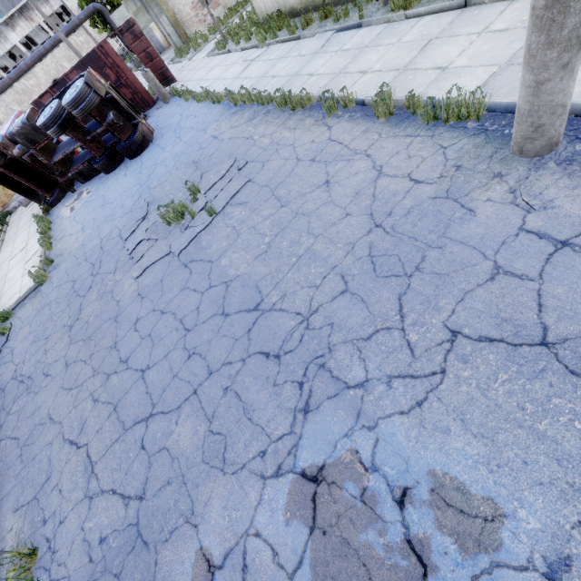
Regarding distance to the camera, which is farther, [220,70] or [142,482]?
[220,70]

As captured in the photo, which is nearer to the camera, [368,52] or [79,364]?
[79,364]

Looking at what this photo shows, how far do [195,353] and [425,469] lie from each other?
10.9ft

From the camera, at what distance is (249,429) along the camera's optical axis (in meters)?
3.39

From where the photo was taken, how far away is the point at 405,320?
322 centimetres

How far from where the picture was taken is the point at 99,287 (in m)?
7.23

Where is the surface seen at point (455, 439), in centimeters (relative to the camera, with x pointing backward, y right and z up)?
(-248, 141, -127)

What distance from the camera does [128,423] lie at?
4.34 m

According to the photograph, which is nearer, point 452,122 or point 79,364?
point 452,122

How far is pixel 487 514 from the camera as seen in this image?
7.10 feet

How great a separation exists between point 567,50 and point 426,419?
3.65 m

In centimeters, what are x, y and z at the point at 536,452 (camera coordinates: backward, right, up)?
(-222, 187, -124)

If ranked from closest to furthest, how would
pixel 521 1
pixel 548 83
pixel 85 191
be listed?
pixel 548 83, pixel 521 1, pixel 85 191

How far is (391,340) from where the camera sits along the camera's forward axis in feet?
10.4

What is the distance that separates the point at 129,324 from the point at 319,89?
7180mm

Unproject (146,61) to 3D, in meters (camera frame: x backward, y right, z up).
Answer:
(-15.75, -7.80, 12.43)

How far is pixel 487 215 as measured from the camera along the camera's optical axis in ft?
11.2

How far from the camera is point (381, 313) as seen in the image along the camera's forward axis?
3395mm

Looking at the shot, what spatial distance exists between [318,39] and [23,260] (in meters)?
13.7

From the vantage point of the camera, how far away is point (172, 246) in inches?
254

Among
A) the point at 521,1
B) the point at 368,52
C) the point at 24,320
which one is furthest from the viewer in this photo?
the point at 24,320

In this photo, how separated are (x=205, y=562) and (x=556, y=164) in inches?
226

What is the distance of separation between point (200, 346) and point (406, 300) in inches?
120
